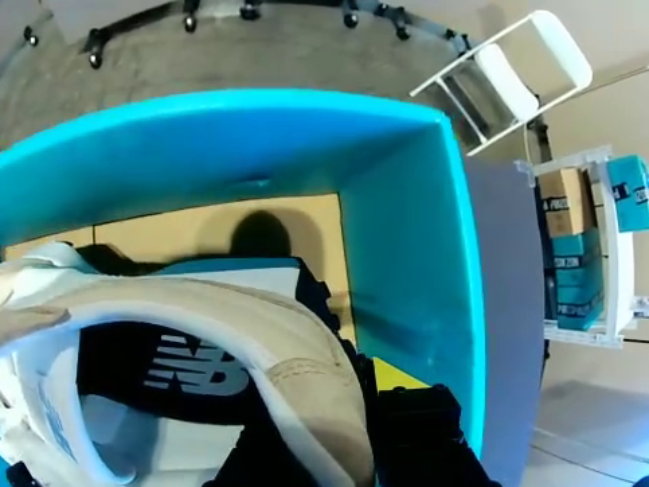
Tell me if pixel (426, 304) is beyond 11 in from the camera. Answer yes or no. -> No.
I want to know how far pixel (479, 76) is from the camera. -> 58.3 in.
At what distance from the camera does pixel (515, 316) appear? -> 12.0 in.
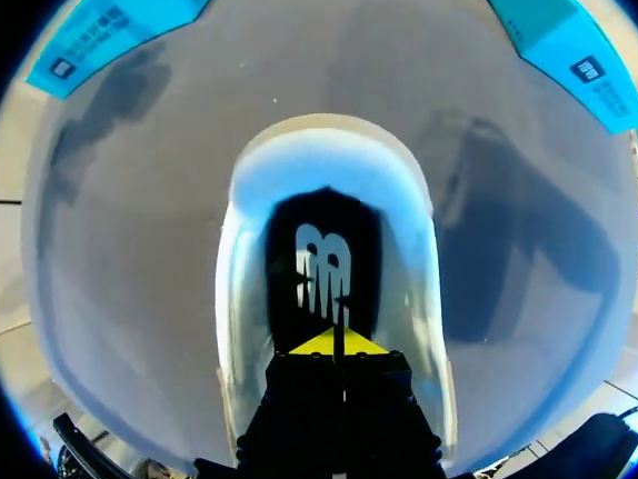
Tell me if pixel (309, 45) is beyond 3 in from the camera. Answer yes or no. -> Yes.
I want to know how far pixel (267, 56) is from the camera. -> 6.1 in.
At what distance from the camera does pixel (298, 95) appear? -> 6.1 in.
